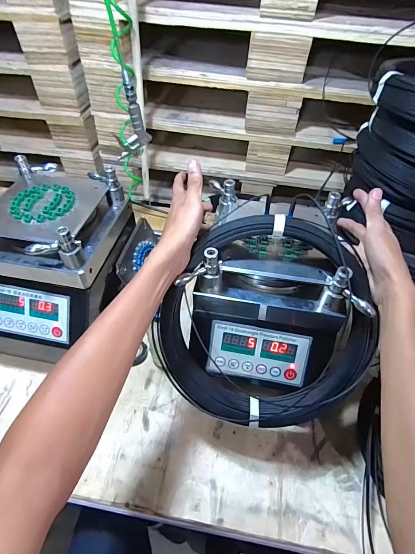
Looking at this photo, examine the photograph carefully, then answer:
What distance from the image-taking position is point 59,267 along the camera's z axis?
0.497 metres

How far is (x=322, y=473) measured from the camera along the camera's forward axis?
52.1 centimetres

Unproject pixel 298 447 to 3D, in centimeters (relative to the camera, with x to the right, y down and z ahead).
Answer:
(15.7, 29.4, 54.8)

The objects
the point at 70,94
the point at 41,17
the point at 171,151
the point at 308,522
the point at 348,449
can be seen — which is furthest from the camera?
the point at 171,151

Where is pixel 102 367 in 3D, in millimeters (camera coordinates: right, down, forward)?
(-105, 90, 316)

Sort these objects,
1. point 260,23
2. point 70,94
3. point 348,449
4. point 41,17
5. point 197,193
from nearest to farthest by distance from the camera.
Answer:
point 197,193, point 348,449, point 260,23, point 41,17, point 70,94

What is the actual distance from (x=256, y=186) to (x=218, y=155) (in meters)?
0.175

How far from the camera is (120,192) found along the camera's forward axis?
605 millimetres

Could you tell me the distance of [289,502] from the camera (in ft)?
1.619

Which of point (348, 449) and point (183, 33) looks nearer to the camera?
point (348, 449)

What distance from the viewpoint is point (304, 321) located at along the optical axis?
535 mm

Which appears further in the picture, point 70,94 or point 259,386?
point 70,94

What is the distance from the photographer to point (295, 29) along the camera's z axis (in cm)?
70.3

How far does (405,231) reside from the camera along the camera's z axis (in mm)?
629

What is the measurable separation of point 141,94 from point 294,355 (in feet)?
2.359

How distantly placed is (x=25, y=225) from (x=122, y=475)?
0.430 metres

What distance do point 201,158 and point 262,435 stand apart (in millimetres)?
789

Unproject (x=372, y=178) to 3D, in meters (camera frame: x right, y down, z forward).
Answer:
(0.327, -0.195, 0.628)

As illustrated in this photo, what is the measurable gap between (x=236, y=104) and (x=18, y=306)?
0.883 meters

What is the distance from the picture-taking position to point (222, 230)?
0.436m

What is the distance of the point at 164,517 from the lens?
0.482 metres

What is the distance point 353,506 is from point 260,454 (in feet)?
0.508
